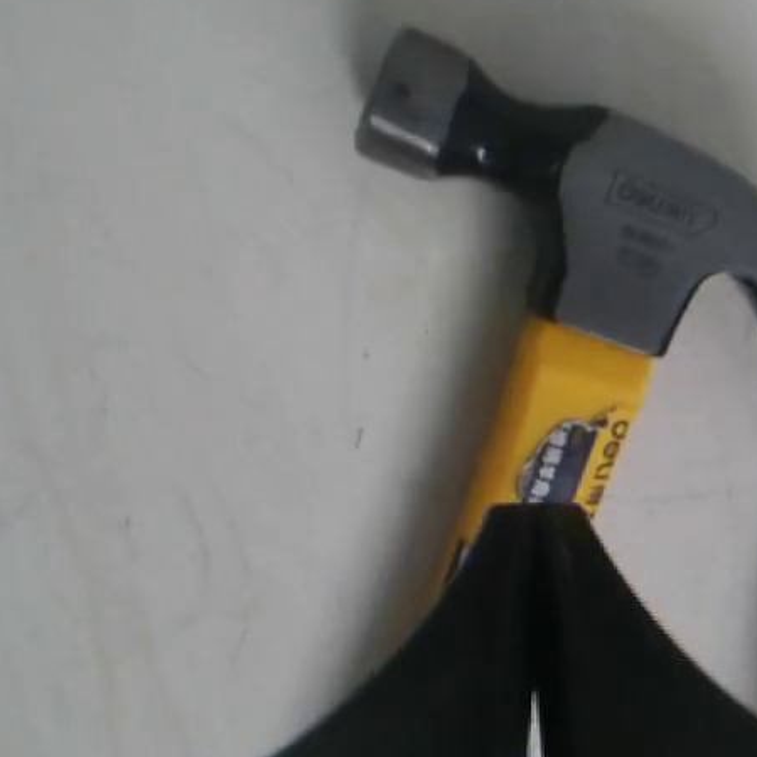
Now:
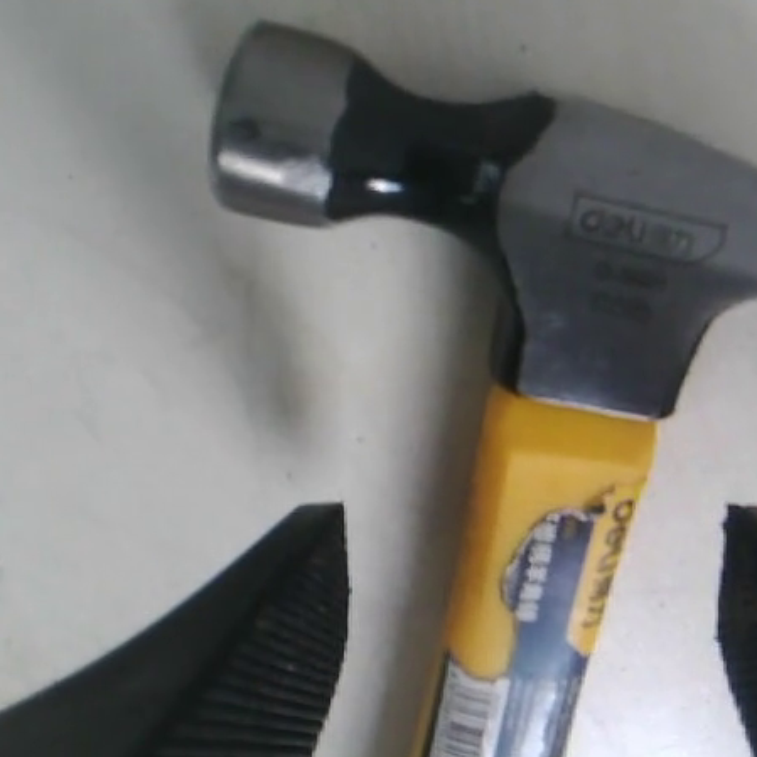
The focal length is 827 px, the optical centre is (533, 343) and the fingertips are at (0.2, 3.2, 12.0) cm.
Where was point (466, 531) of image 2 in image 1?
[493, 429]
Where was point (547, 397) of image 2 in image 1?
[575, 325]
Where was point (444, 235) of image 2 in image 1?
[511, 197]
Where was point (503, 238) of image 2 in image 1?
[561, 196]
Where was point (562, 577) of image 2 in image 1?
[566, 478]
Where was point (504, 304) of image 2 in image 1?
[547, 250]
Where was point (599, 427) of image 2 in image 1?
[609, 356]
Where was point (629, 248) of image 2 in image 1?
[649, 217]
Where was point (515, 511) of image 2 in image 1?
[537, 416]
